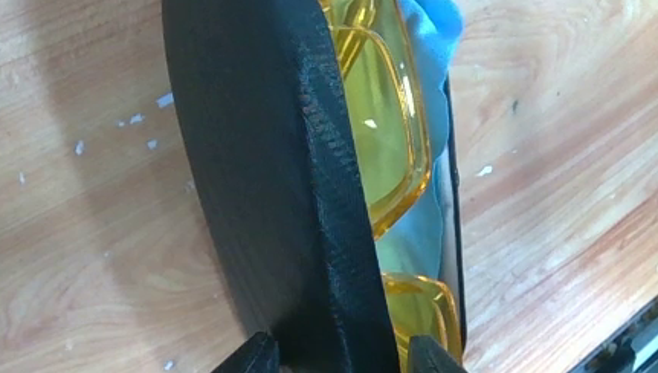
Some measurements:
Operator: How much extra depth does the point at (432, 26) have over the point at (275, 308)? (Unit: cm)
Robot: 3.4
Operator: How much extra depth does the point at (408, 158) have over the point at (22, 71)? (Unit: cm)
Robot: 2.3
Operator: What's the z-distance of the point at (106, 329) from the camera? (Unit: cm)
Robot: 17.8
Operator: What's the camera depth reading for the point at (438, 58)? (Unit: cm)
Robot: 17.6
